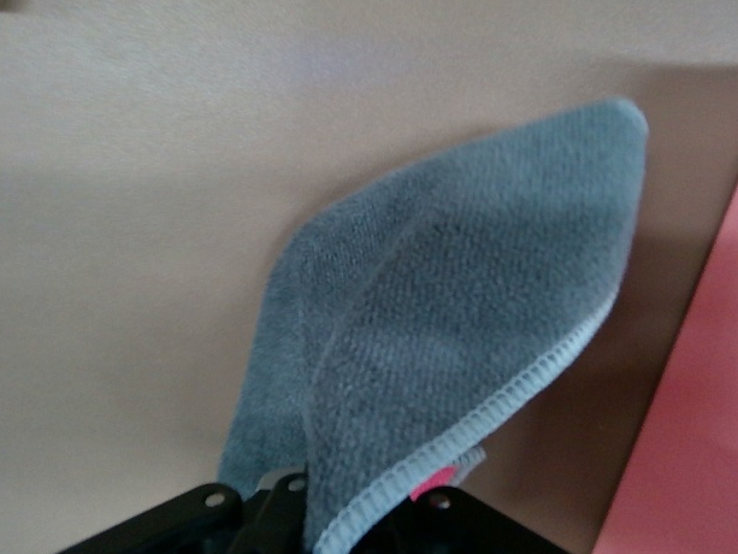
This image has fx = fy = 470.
- Tell me if the spot at (255, 86) is nearer to the camera than 100 mm. Reply YES or NO.
= NO
- What distance is the cloth at pixel (468, 316) from the camera at, in mm? Number only.
= 124
- closer one? the spot at (432, 30) / the spot at (177, 516)
= spot at (177, 516)
- Hey, which is nearer the camera, the spot at (430, 463) or the spot at (635, 378)?
= spot at (430, 463)
- Estimate the camera's range to the spot at (252, 507). Answer in mm. Number only.
= 115
- How far is it from the spot at (430, 463) over to the cloth at pixel (468, 316), in mm? Number only.
= 40
- Please report the distance between the lens and the spot at (143, 134). Answer in mm. Number only.
= 173
